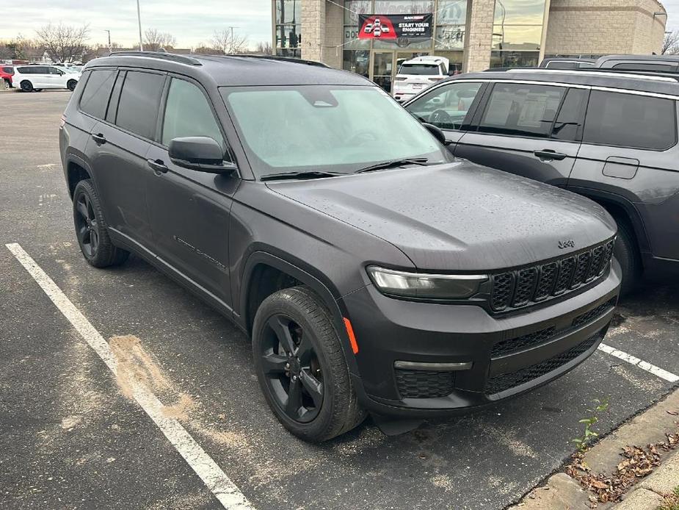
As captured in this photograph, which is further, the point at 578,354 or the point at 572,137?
the point at 572,137

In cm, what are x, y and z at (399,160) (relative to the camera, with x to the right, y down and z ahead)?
(38, -59, 373)

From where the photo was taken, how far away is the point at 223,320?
443 cm

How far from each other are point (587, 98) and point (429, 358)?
11.4 ft

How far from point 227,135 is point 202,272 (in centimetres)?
86

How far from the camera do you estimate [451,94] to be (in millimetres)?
6102

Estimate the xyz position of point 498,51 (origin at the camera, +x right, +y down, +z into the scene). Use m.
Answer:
(7.67, -9.77, 28.64)

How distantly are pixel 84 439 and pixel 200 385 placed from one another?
741 millimetres

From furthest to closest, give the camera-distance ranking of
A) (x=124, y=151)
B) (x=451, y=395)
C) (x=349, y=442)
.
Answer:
1. (x=124, y=151)
2. (x=349, y=442)
3. (x=451, y=395)

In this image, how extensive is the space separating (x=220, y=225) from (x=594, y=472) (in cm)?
232

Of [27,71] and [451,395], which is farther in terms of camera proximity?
[27,71]

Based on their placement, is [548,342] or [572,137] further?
[572,137]

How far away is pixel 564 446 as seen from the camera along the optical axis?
309cm

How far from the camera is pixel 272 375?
3188mm

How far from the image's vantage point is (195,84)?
12.5 feet

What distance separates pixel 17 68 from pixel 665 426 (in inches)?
1651

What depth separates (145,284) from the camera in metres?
5.14

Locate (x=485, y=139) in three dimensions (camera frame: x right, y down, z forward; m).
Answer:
(1.36, -1.07, 5.53)

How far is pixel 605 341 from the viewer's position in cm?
436

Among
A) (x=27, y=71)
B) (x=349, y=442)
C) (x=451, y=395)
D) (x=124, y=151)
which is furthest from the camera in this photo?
(x=27, y=71)

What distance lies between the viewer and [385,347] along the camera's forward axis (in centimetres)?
249

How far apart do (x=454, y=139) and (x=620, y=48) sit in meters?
30.2

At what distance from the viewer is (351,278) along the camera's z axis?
2.56 m
